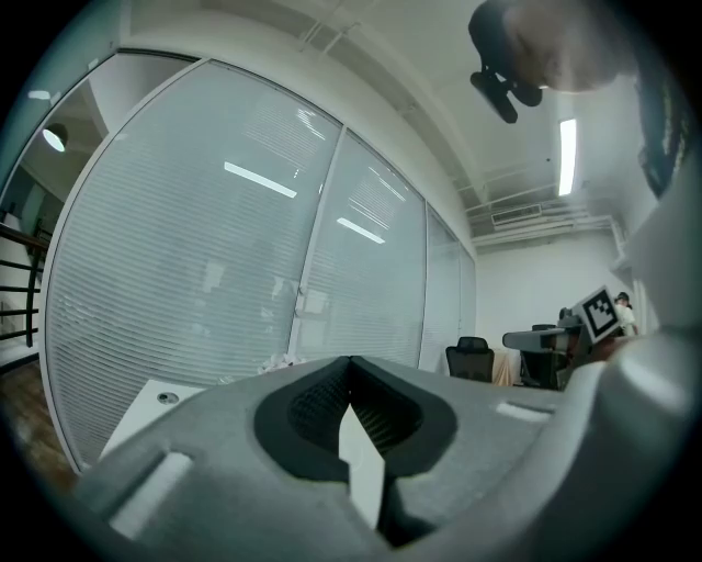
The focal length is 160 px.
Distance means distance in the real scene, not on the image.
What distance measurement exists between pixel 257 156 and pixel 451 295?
214.2cm

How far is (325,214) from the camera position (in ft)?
2.676

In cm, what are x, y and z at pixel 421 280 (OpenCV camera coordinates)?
(60.4, 2.3, 134.8)

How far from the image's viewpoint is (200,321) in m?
0.449

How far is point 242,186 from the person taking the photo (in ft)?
1.862

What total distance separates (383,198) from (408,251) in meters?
0.457

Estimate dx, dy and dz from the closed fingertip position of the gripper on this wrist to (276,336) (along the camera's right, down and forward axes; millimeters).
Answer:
(-309, 186, 511)

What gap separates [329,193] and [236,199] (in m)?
0.474

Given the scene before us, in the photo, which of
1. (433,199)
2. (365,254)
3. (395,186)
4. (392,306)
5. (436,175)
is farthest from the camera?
(436,175)

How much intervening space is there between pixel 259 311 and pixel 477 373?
1.911 meters

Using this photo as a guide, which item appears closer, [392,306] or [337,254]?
[337,254]

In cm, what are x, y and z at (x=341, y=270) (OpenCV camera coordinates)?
(-4.8, -3.7, 85.0)

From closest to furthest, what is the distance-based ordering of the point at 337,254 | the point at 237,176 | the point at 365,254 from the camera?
the point at 237,176 → the point at 337,254 → the point at 365,254

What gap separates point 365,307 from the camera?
3.051 ft

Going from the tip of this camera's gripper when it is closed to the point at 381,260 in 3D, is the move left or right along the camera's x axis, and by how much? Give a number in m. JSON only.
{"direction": "right", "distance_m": 0.186}

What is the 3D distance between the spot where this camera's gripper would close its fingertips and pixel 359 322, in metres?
0.807

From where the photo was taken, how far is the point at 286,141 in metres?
0.695

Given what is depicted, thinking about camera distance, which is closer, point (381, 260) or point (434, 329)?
point (381, 260)

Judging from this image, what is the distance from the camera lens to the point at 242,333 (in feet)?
1.775

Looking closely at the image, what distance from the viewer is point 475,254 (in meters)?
2.860

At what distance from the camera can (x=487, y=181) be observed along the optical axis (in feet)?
6.845

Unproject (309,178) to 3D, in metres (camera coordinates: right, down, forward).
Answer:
(-0.214, -0.519, 0.775)

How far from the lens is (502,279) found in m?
2.453

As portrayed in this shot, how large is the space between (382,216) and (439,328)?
4.032ft

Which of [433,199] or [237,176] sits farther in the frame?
[433,199]

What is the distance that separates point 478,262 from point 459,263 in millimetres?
1298

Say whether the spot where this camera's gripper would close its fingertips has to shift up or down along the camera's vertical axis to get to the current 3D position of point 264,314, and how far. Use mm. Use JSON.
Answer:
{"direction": "down", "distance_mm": 92}
